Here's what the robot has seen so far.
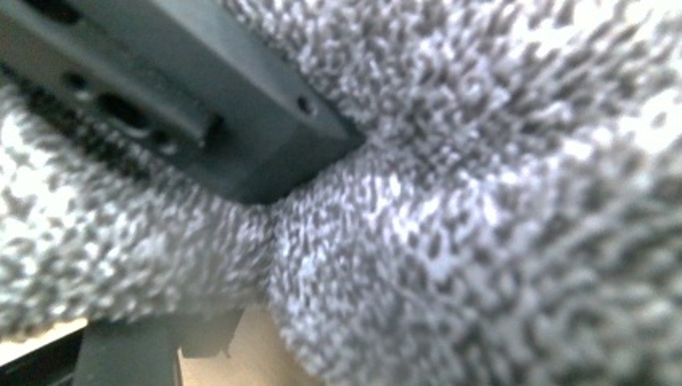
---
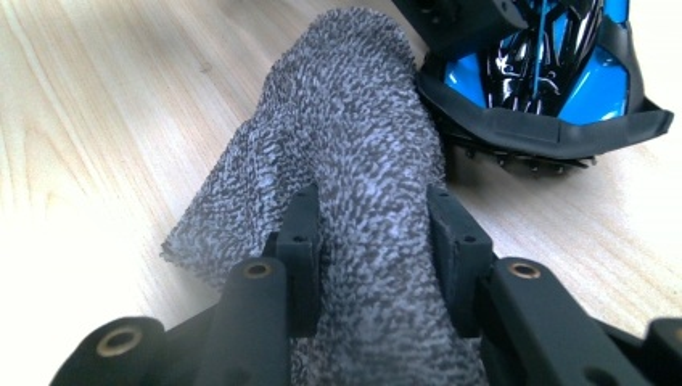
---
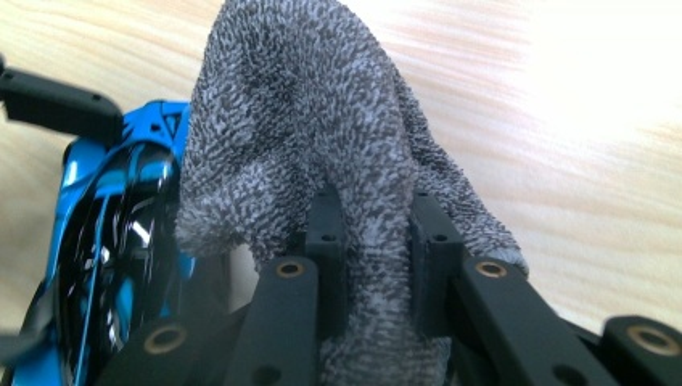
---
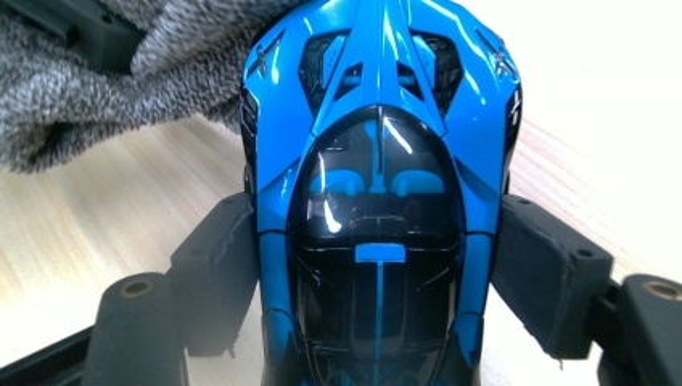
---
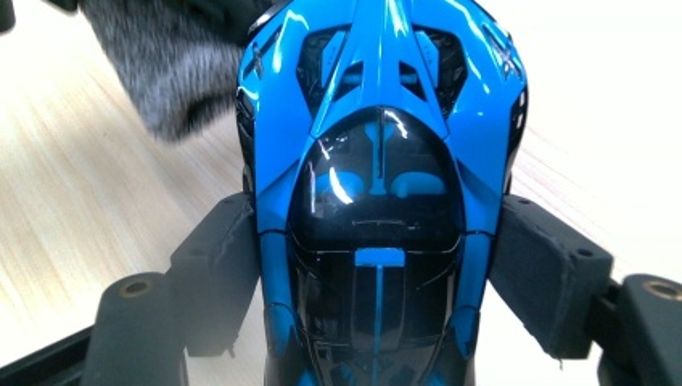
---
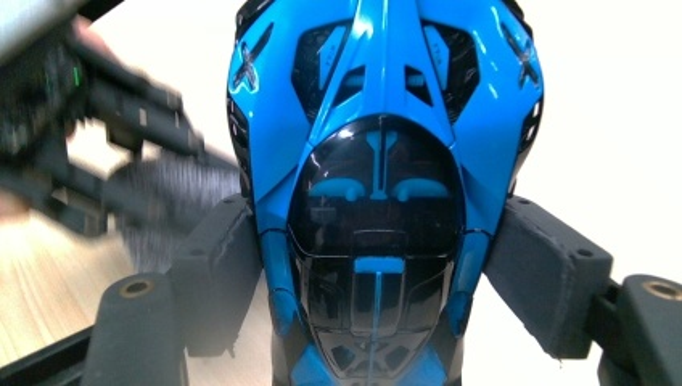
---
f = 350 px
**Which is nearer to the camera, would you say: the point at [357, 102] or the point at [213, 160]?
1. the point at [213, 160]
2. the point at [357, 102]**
2

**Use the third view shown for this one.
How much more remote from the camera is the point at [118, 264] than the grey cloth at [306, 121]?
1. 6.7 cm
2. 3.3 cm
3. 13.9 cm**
2

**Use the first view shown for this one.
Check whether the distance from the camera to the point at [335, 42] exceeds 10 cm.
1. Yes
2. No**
2

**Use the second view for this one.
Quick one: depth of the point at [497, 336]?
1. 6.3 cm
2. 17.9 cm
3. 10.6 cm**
1

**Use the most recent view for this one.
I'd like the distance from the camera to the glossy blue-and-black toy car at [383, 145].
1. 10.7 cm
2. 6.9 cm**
2

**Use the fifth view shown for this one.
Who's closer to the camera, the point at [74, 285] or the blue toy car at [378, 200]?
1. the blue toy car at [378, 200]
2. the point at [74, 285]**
1

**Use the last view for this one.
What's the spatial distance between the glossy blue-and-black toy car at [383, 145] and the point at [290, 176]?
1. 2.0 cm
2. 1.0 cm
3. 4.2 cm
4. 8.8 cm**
1

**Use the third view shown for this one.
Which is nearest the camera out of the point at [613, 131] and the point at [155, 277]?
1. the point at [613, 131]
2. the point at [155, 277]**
2

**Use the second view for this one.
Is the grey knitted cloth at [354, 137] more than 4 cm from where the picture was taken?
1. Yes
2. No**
1

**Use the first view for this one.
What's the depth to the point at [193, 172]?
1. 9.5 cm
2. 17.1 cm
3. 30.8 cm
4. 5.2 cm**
4

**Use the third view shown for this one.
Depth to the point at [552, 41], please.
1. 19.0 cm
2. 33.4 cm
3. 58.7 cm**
1

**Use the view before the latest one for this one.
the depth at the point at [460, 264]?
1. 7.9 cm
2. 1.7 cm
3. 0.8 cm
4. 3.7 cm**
1

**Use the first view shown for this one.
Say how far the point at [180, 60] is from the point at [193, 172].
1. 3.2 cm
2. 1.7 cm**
2

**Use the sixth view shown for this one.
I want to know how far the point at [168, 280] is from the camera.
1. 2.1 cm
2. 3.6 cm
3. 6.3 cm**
3

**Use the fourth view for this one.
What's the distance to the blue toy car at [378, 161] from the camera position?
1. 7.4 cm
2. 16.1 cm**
1

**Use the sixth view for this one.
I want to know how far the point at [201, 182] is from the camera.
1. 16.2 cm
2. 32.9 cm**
1

